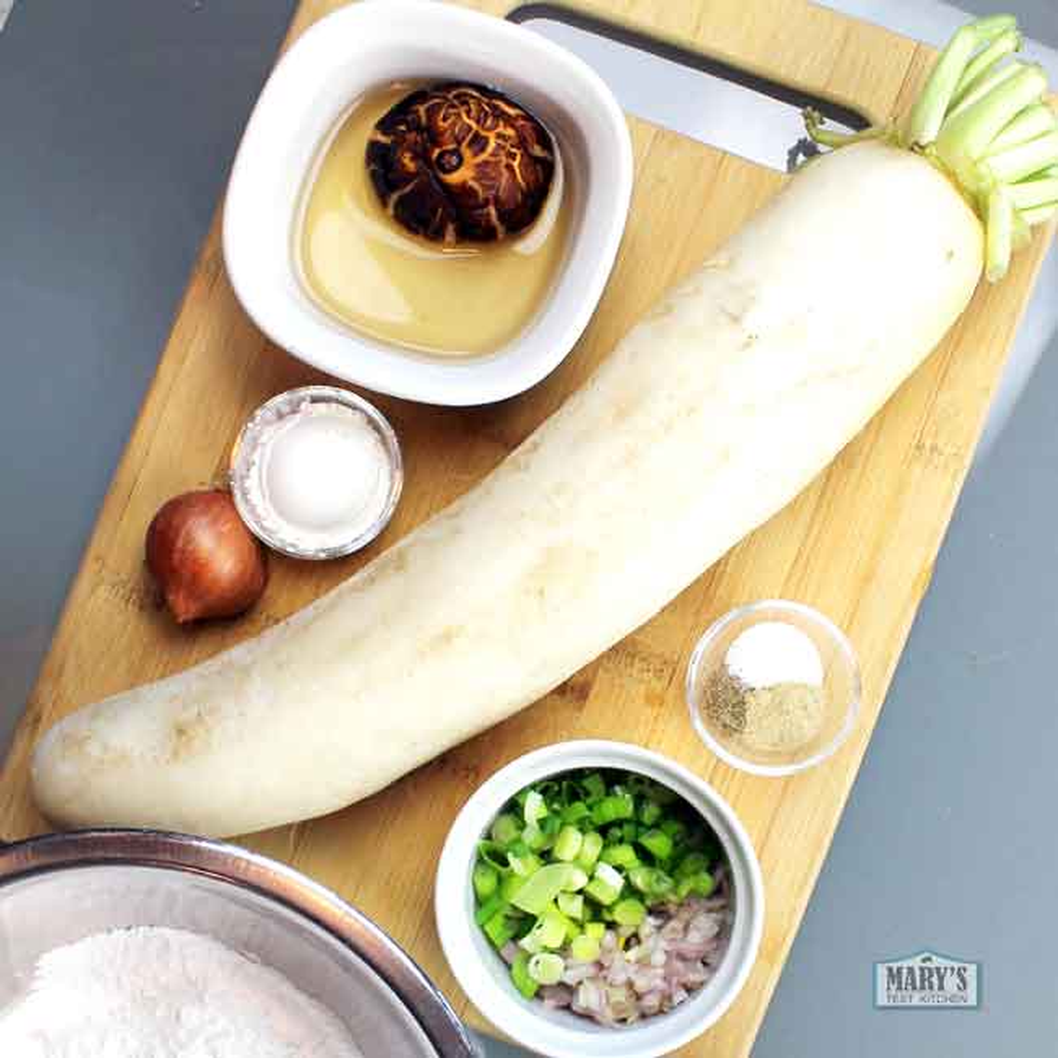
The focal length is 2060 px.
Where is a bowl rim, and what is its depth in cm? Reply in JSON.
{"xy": [801, 616], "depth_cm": 66.7}
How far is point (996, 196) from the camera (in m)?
0.639
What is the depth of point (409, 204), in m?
0.671
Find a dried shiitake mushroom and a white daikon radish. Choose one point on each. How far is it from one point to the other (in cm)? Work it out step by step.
Dried shiitake mushroom: at (461, 163), depth ≈ 65.6 cm
White daikon radish: at (580, 500), depth ≈ 63.5 cm
Offset in the image plane ≈ 11.4 cm
Depth offset = 65.6 - 63.5 = 2.1 cm
Total distance = sqrt(offset in the image plane^2 + depth offset^2) = sqrt(11.4^2 + 2.1^2) = 11.6 cm
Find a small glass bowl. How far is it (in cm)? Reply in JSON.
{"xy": [256, 438], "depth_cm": 67.6}
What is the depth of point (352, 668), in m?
0.639
